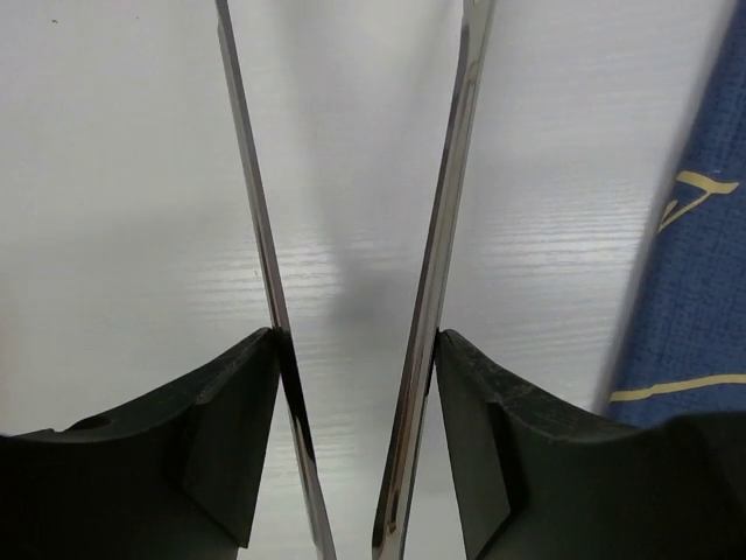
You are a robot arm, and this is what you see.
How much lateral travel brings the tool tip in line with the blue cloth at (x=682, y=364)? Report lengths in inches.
It comes to 5.2 in right.
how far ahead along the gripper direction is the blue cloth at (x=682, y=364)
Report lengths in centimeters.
1.1 cm.
